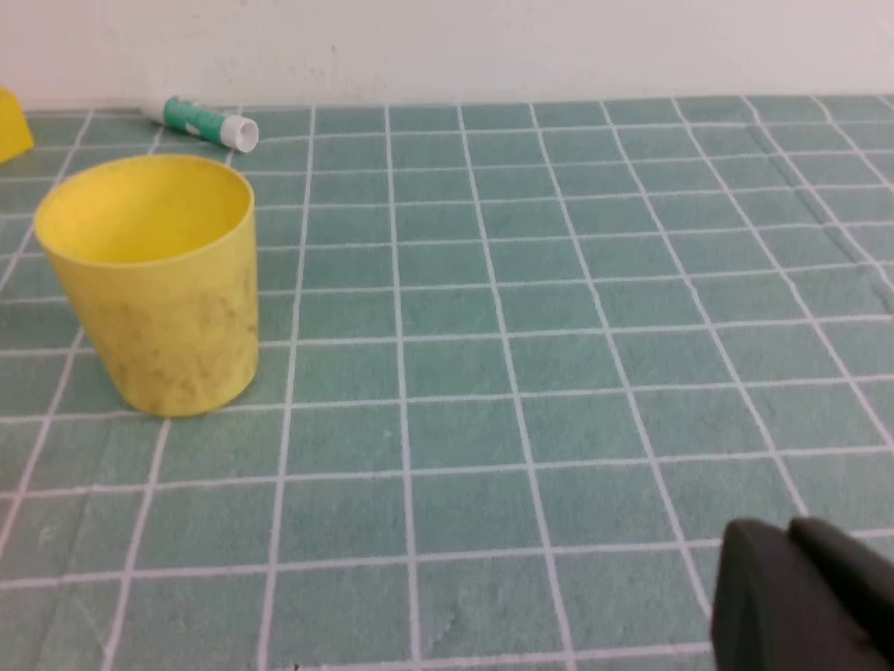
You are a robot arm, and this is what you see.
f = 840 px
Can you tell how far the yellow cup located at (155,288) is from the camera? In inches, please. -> 11.6 inches
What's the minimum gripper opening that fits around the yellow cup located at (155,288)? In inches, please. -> 2.7 inches
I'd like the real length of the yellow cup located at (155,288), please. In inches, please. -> 4.1 inches
